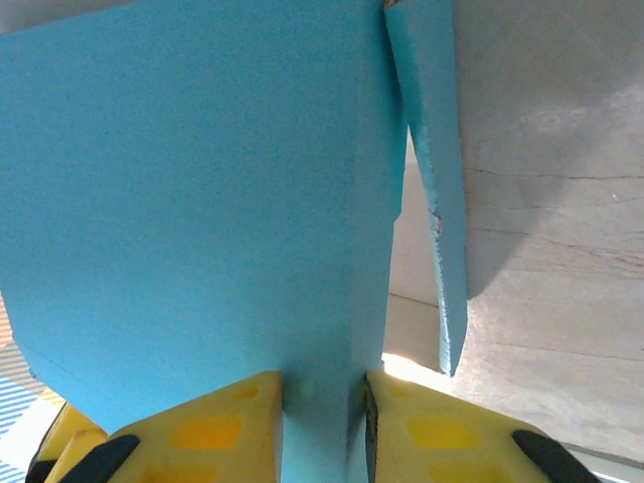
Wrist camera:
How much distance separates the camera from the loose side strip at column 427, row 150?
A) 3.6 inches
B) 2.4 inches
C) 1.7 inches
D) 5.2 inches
A)
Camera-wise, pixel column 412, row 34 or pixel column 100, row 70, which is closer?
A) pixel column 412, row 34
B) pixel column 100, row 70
A)
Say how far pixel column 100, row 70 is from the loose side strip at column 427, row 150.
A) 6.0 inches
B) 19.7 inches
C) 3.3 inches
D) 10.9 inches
C)
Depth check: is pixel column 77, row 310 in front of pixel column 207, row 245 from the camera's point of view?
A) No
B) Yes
A)
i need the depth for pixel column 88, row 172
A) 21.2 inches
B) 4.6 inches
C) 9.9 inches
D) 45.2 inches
B)
